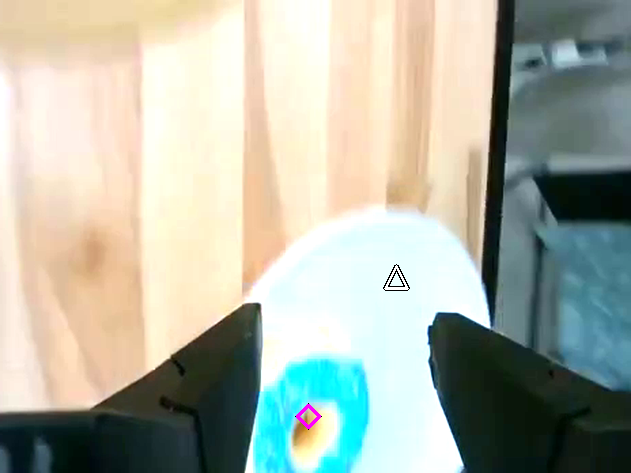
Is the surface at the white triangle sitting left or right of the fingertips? Right
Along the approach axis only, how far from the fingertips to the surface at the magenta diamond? 5.4 cm
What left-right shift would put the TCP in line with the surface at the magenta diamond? 1.2 cm left
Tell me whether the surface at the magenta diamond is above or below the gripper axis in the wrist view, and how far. 7.5 cm down
